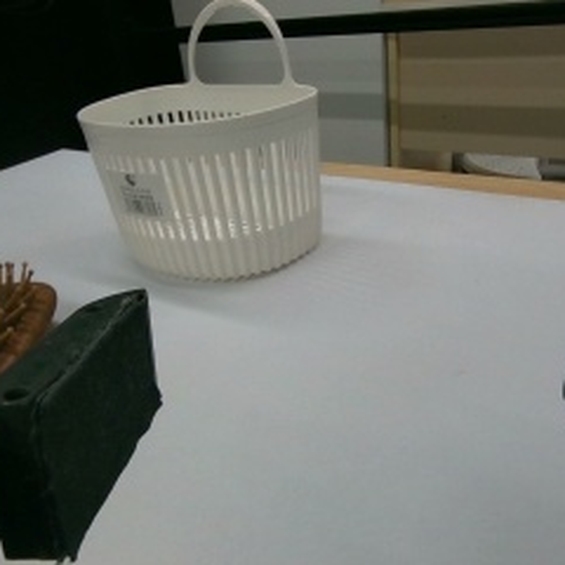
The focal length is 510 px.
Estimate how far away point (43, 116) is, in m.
1.472
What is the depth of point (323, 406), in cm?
21.9
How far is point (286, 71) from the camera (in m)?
0.332
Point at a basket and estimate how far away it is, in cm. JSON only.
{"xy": [201, 147], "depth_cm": 27.2}
